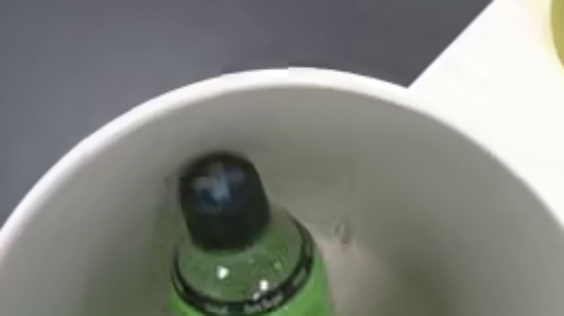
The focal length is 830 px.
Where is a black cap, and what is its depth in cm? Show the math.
Pixel: (217, 201)
Opposite edges: (207, 154), (239, 250)
Span in pixels = √((239 - 207)² + (250 - 154)²) = 101 px
Physical span ≈ 3.7 cm
Depth = focal length × physical span / span in pixels = 830 × 3.7 / 101 = 30.4 cm
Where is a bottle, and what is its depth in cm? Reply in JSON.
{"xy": [257, 308], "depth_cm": 30.7}
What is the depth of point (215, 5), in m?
1.285
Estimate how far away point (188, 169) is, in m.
0.305
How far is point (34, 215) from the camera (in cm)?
25.4
